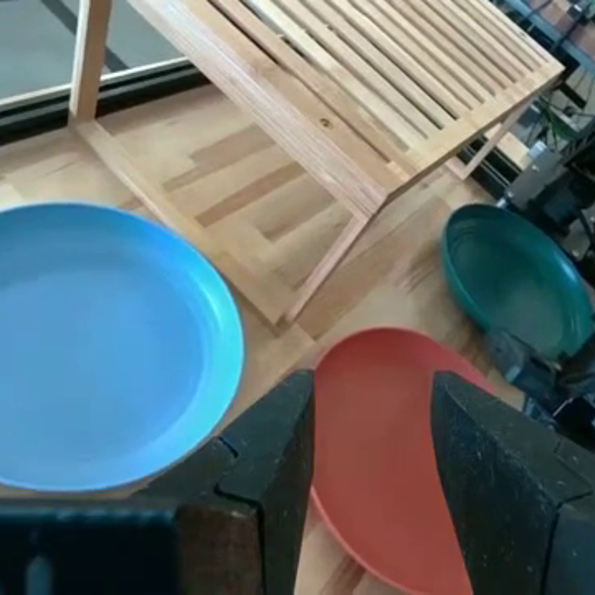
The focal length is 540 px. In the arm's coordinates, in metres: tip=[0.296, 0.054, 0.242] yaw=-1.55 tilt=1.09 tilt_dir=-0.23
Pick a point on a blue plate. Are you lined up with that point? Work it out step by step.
Blue plate: at (65, 364)
Spot straight below the gripper: below the picture
Gap right in the picture ≈ -0.081 m
Gap up in the picture ≈ 0.129 m
Picture right, in the arm's axes = (cos(yaw), sin(yaw)) = (cos(-1.55), sin(-1.55)) = (0.021, -1.000)
Picture up, in the arm's axes = (-sin(yaw), cos(yaw)) = (1.000, 0.021)
Move = gap right · picture right + gap up · picture up = -0.081 · (0.021, -1.000) + 0.129 · (1.000, 0.021) = (0.127, 0.084) m
New position = tip + move = (0.296, 0.054) + (0.127, 0.084) = (0.423, 0.138) m
Length of the move = √(0.127² + 0.084²) = 0.152 m
Lined up (within 0.02 m)? 0.152 ≥ 0.02, so no
